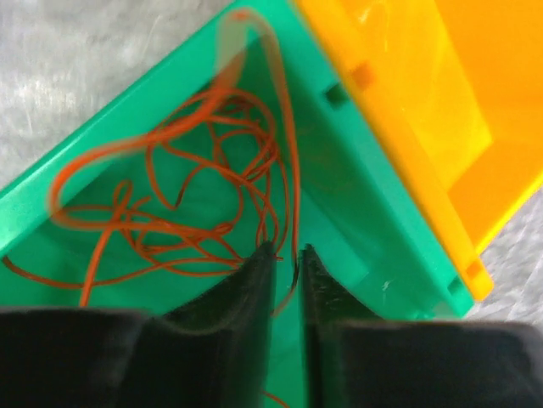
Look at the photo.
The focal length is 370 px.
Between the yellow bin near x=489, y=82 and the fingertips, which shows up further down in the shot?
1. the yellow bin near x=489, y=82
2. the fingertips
2.

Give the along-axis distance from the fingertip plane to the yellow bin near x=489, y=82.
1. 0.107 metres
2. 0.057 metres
1.

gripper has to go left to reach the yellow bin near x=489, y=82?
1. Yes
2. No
2.

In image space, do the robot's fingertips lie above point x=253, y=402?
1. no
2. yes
2.

